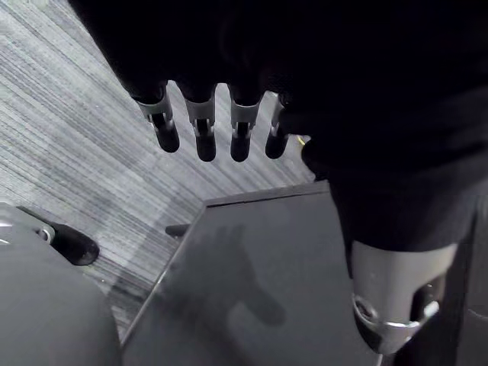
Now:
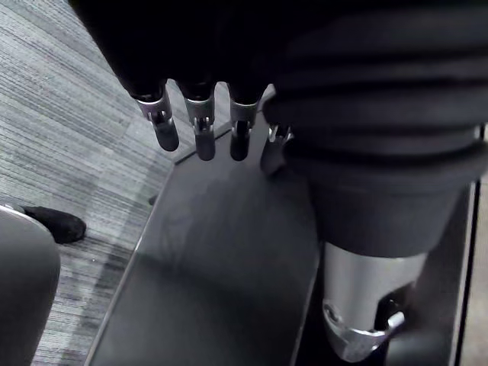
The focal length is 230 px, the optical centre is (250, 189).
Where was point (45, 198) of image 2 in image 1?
[72, 214]
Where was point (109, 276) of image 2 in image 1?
[114, 299]
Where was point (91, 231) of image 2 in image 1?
[106, 251]
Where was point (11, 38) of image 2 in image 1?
[73, 67]
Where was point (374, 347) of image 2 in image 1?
on the gripper
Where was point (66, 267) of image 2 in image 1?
hidden
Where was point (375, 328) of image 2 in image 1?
on the gripper
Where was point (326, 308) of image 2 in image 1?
on the gripper
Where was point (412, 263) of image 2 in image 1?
on the gripper
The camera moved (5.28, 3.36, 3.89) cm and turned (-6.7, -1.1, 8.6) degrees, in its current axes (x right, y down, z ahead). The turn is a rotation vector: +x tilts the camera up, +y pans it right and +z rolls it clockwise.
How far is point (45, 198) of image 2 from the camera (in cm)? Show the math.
Match in image 1: (72, 214)
Lens distortion: small
With the camera's turn undone = (72, 214) rotated by (6.7, 1.1, -8.6) degrees = (85, 212)
Parallax in x = 85 - 45 = 40 px
Pixels from centre = 85 - 250 = -165 px
Depth = (focal length * move right - pixels from centre * move ahead) / parallax = (230 * 5.28 - (-165) * 3.89) / 40 = (1214.4 - (-641.85)) / 40 = 1856.25 / 40 = 46.4 cm
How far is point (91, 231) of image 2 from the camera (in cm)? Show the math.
Match in image 1: (106, 251)
Lens distortion: small
With the camera's turn undone = (106, 251) rotated by (6.7, 1.1, -8.6) degrees = (125, 242)
Parallax in x = 125 - 91 = 34 px
Pixels from centre = 125 - 250 = -125 px
Depth = (focal length * move right - pixels from centre * move ahead) / parallax = (230 * 5.28 - (-125) * 3.89) / 34 = (1214.4 - (-486.25)) / 34 = 1700.65 / 34 = 50.0 cm
